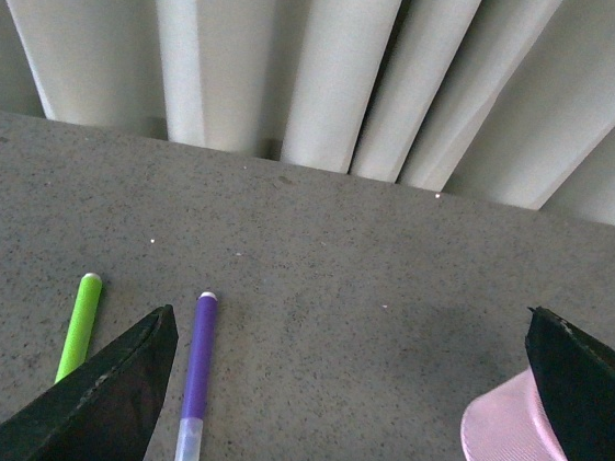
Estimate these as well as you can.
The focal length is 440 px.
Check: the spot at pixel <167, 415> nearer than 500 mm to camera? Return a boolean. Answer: True
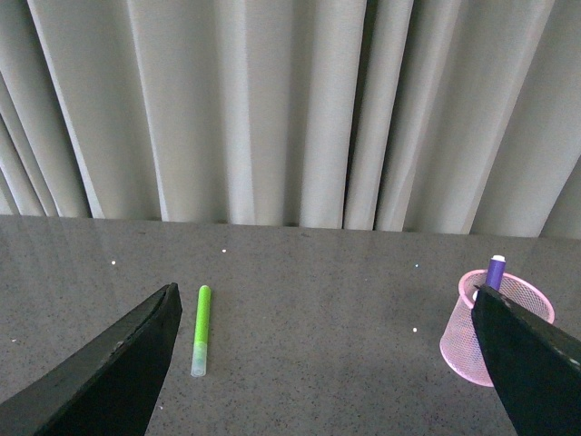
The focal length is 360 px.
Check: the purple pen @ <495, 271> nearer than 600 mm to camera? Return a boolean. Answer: True
